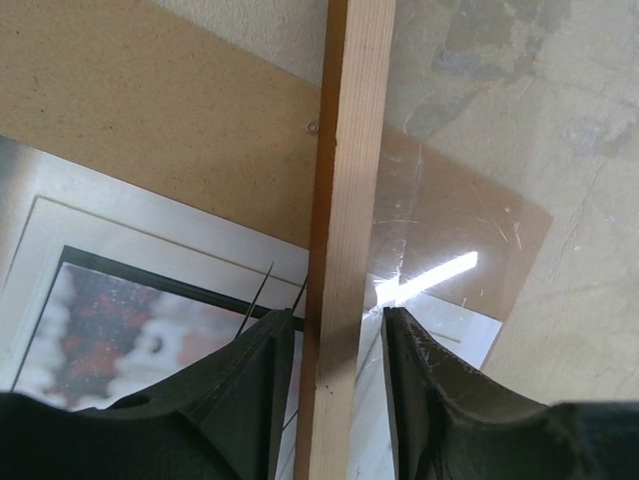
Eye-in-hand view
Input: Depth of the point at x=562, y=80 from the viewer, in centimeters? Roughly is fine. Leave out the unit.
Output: 17
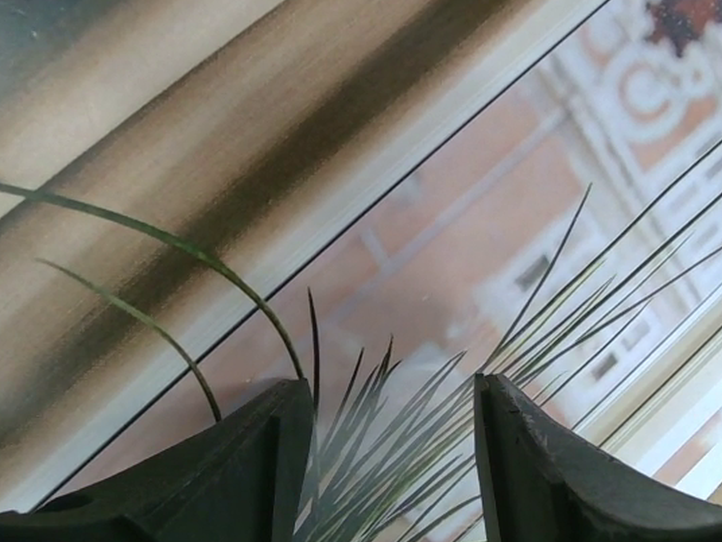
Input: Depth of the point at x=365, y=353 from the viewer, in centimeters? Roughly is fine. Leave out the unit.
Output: 15
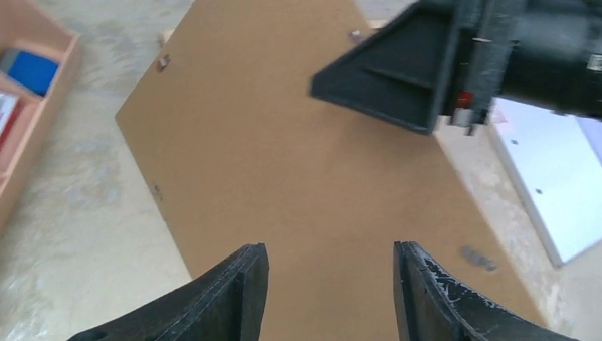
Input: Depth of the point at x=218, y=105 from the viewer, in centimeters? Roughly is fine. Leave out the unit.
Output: 35
